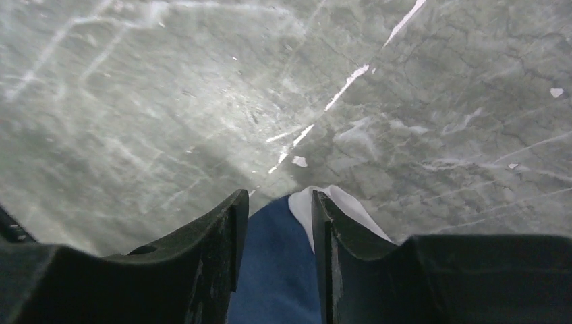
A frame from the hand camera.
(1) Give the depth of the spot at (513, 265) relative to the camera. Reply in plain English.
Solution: The spot at (513, 265) is at a depth of 0.033 m.
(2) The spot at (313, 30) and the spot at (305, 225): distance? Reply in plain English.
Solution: The vector from the spot at (313, 30) to the spot at (305, 225) has a length of 0.110 m.
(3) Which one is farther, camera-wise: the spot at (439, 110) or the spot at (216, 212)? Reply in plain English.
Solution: Between the spot at (439, 110) and the spot at (216, 212), the one lying at greater depth is the spot at (439, 110).
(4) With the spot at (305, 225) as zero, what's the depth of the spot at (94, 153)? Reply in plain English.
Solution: The spot at (94, 153) is farther from the camera than the spot at (305, 225) by 0.041 m.
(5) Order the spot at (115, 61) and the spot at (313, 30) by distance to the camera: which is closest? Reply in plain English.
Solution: Between the spot at (115, 61) and the spot at (313, 30), the lens is nearest to the spot at (313, 30).
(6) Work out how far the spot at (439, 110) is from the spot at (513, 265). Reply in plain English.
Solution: The spot at (439, 110) and the spot at (513, 265) sit about 0.122 m from each other.
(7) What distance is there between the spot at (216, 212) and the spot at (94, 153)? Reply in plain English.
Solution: The distance of the spot at (216, 212) from the spot at (94, 153) is about 0.165 m.
